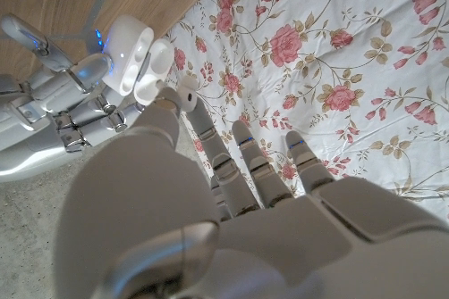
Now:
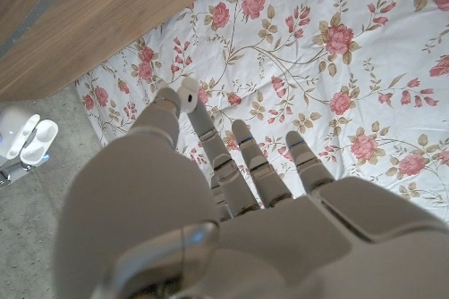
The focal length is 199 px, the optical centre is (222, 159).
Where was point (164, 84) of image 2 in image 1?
[245, 33]
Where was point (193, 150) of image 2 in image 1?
[276, 113]
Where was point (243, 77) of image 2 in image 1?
[361, 2]
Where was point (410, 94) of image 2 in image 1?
out of view
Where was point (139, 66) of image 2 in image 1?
[218, 16]
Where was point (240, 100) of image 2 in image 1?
[350, 39]
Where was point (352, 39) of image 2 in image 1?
out of view
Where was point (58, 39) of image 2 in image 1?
out of view
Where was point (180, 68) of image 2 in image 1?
[267, 8]
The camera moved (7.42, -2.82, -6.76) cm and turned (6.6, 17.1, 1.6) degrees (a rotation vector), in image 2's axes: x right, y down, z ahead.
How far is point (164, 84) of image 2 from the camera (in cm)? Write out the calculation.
Match in image 1: (245, 33)
Lens distortion: small, but non-square pixels can throw off triangulation
Depth ≈ 63.4 cm
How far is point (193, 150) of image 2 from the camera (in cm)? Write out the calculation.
Match in image 1: (276, 113)
Lens distortion: small
Without the rotation = (276, 113) rotated by (-6.6, -17.1, -1.6) degrees = (214, 137)
Parallax in x = 214 - 193 = 21 px
Pixels from centre = 214 - 222 = -8 px
Depth = (focal length × move right - pixels from centre × move ahead) / parallax = (199 × 7.42 - (-8) × (-6.76)) / 21 = (1476.58 - 54.08) / 21 = 1422.5 / 21 = 67.7 cm
